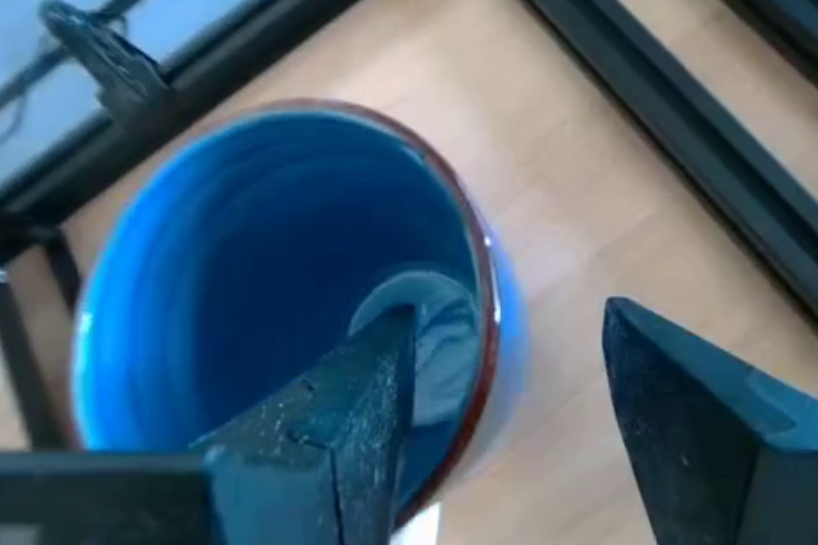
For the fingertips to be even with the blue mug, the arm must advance 4 centimeters.
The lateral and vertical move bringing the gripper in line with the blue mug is 6 centimeters left and 1 centimeter up.
